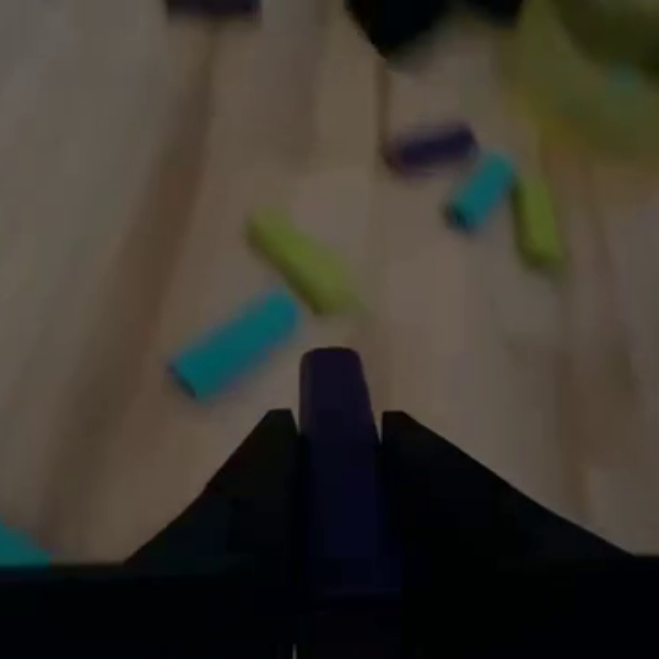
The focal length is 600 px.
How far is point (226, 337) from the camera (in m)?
0.306
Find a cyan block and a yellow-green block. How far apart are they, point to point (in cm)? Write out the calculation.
Cyan block: at (237, 346), depth ≈ 30.5 cm
Yellow-green block: at (306, 262), depth ≈ 34.1 cm
Offset across the image ≈ 6.0 cm
Depth offset = 34.1 - 30.5 = 3.6 cm
Distance = √(offset across the image² + depth offset²) = √(6.0² + 3.6²) = 7.0 cm
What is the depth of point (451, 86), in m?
0.490
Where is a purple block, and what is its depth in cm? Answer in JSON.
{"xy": [443, 145], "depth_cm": 42.7}
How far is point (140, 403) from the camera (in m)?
0.290
